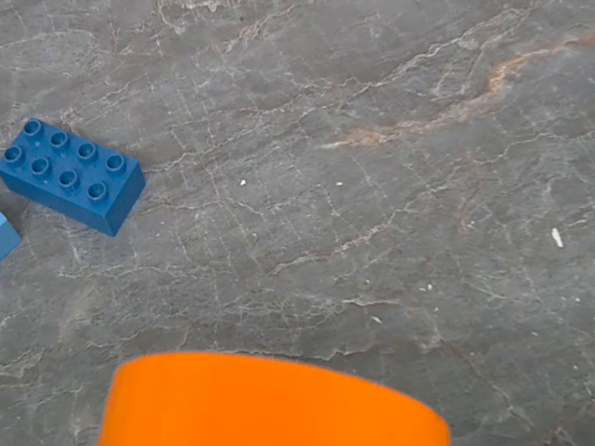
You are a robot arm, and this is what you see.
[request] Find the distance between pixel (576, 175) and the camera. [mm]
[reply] 291mm
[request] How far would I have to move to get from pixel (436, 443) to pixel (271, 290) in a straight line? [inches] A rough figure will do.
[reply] 6in
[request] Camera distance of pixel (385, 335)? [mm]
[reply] 248mm
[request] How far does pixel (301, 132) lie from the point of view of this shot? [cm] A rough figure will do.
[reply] 30cm
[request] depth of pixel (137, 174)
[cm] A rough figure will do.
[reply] 26cm
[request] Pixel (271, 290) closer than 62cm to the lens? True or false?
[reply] True
